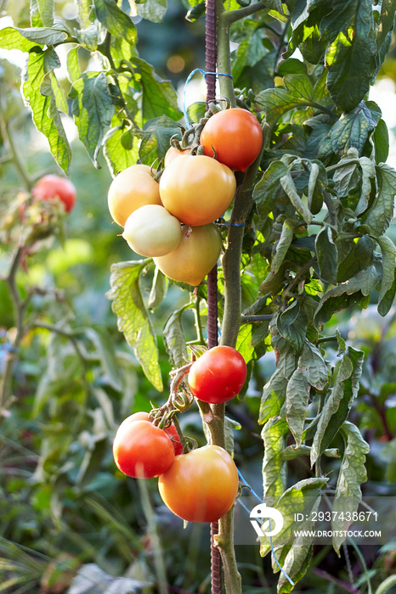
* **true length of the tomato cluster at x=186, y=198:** 0.149 m
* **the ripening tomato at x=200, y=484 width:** 0.067 m
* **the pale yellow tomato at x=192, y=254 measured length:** 0.059 m
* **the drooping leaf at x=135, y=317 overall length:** 0.138 m
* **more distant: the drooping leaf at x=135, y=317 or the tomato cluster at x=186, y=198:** The drooping leaf
